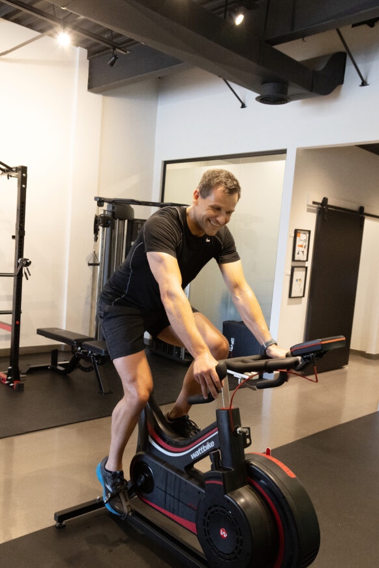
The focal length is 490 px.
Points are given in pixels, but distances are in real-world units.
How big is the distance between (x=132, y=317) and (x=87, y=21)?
4.38 metres

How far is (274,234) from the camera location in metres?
5.58

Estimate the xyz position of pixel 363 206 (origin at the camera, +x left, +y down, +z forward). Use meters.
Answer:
(-2.28, -1.01, 6.44)

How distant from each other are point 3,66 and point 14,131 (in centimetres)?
67

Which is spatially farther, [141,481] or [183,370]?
[183,370]

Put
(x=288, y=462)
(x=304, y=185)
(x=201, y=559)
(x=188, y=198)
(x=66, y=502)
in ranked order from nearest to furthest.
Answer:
(x=201, y=559) < (x=66, y=502) < (x=288, y=462) < (x=304, y=185) < (x=188, y=198)

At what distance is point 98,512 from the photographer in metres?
2.45

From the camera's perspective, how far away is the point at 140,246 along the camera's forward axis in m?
2.19

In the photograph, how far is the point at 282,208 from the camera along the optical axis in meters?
5.39

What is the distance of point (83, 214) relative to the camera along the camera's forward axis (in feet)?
20.2

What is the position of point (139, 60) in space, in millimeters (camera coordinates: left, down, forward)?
(542, -2426, 5426)

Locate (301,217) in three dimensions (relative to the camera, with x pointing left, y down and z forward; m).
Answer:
(-1.25, -0.74, 5.49)

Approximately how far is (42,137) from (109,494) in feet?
15.0

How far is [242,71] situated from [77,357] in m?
3.03

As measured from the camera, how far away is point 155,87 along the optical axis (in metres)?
6.81

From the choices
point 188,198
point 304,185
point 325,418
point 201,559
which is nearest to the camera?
point 201,559

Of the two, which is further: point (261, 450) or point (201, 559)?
point (261, 450)

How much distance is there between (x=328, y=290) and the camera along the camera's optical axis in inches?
238

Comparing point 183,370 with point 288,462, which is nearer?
point 288,462

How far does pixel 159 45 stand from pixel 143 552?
3613 millimetres

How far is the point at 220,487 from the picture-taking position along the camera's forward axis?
176cm

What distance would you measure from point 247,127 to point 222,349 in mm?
4099

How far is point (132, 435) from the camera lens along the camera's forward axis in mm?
3473
